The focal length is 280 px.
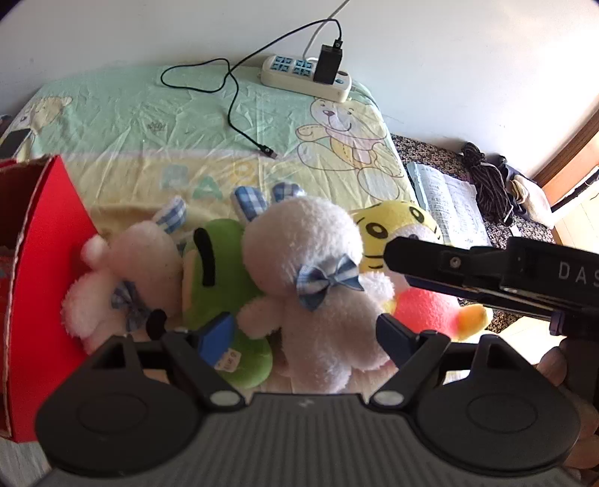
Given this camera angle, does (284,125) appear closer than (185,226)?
No

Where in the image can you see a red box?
(45, 232)

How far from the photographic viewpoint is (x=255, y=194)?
0.176 m

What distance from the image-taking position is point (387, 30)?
16.58 inches

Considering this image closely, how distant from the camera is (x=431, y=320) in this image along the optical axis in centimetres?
22.1

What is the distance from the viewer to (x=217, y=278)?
6.97 inches

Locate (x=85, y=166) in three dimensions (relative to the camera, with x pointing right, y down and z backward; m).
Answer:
(-0.294, -0.109, -0.268)

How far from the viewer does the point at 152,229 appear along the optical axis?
189 millimetres

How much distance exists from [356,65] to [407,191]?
1.089 feet

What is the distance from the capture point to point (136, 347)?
8.0 centimetres

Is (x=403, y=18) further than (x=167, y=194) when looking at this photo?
Yes

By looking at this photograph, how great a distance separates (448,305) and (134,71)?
64.2 cm

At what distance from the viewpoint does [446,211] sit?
565mm

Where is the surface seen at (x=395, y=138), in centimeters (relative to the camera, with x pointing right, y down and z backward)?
(23.3, -29.5, -68.1)

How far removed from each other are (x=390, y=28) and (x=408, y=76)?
0.137 meters

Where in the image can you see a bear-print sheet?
(150, 123)

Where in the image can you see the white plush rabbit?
(318, 284)

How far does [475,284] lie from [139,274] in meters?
0.202

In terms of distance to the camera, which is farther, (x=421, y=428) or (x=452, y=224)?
(x=452, y=224)

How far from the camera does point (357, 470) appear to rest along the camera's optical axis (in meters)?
0.038
